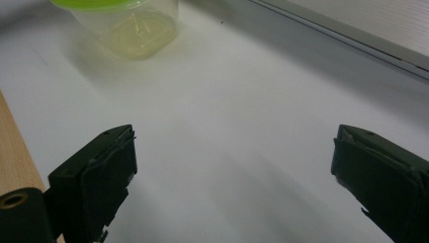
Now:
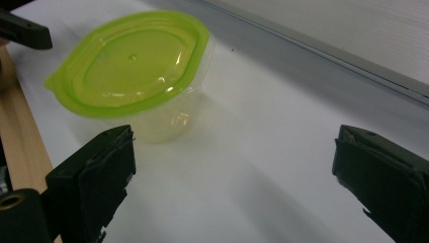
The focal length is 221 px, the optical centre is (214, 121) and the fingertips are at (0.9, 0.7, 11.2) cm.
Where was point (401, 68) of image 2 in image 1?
[395, 38]
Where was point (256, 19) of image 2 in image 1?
out of view
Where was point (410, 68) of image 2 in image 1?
[404, 38]
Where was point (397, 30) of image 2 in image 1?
[390, 1]
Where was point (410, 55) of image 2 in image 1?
[404, 25]
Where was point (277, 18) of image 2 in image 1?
out of view
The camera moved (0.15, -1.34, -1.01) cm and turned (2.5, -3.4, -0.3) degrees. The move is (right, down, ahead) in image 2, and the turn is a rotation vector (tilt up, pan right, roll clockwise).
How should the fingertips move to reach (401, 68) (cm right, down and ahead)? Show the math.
Match in image 1: (395, 38)
Lens distortion: small
Corrected for the turn = (395, 38) rotated by (-2.5, 3.4, 0.3) degrees = (415, 46)
Parallax in y = 46 − 68 = -22 px
Pixels from centre = 46 − 121 = -75 px
Depth = (focal length × move down − pixels from centre × move ahead) ÷ parallax = (221 × (-1.34) − (-75) × (-1.01)) ÷ (-22) = (-296.14 − 75.75) ÷ (-22) = -371.89 ÷ (-22) = 16.9 cm
Right of the camera ≈ 14.5 cm
Down from the camera ≈ -4.1 cm
Offset = (right, down, depth) − fingertips = (14.5, -4.1, 16.9) − (0.9, 0.7, 11.2) = (13.6, -4.8, 5.7) cm
Between the fingers? no
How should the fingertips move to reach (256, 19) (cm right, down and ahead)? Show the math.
Match in image 1: out of view, so can't triangulate
Estimated depth ≈ 23.4 cm
Right of the camera = (x − centre x) × depth ÷ focal length = (256 − 214) × 23.4 ÷ 221 = 4.4 cm
Down from the camera = (y − centre y) × depth ÷ focal length = (19 − 121) × 23.4 ÷ 221 = -10.8 cm
Offset = (right, down, depth) − fingertips = (4.4, -10.8, 23.4) − (0.9, 0.7, 11.2) = (3.5, -11.5, 12.2) cm
Between the fingers? no
